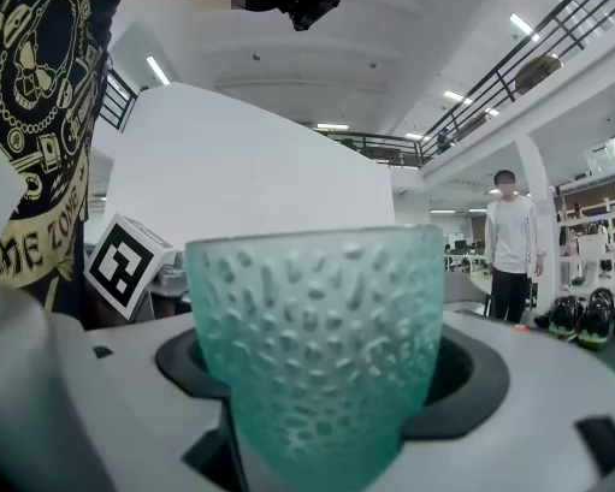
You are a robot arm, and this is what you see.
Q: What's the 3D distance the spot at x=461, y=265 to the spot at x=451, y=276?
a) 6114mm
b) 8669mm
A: a
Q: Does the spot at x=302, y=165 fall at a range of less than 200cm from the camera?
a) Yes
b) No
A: a
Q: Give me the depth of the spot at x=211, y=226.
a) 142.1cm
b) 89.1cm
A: a
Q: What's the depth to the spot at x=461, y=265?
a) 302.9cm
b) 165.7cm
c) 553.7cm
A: c
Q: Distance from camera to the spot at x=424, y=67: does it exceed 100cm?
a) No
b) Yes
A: b
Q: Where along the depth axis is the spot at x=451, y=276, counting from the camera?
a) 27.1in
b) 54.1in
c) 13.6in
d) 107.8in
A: b
